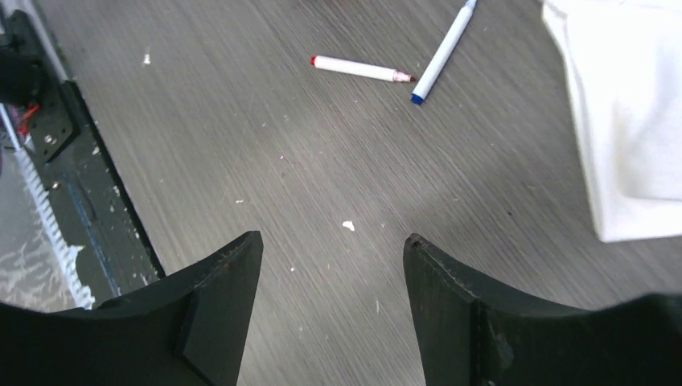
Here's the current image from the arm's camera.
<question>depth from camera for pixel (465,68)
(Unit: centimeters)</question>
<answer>24.3 centimeters.</answer>
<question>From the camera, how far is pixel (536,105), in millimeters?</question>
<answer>226 millimeters.</answer>
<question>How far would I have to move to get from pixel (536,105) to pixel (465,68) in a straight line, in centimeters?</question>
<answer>5.3 centimeters.</answer>
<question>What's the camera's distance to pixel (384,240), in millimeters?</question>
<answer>263 millimeters.</answer>
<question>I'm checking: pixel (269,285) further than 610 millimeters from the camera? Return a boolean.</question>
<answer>False</answer>
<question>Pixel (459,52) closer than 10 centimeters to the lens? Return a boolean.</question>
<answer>False</answer>
